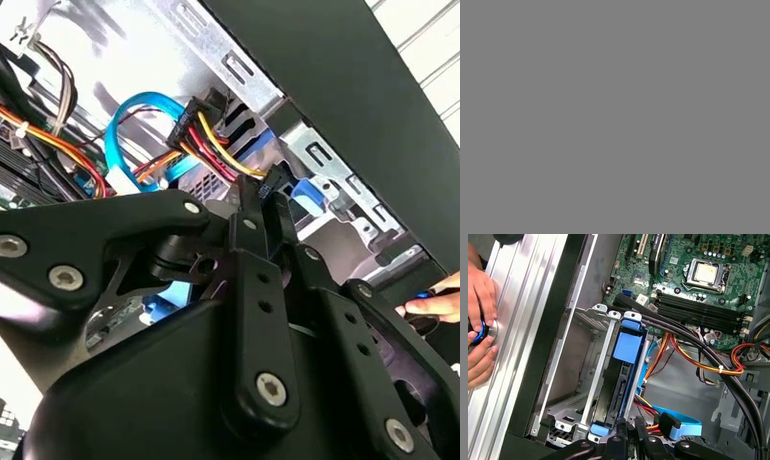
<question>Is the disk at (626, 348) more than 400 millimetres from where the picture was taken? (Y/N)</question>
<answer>N</answer>
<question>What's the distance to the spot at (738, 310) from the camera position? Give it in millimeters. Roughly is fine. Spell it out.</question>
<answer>three hundred six millimetres</answer>
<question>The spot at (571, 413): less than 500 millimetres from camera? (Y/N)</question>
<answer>Y</answer>
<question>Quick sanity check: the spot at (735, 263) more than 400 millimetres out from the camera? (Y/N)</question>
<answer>N</answer>
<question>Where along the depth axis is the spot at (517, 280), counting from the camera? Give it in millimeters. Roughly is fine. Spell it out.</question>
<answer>three hundred eighty-five millimetres</answer>
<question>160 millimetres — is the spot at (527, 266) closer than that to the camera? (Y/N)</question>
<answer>N</answer>
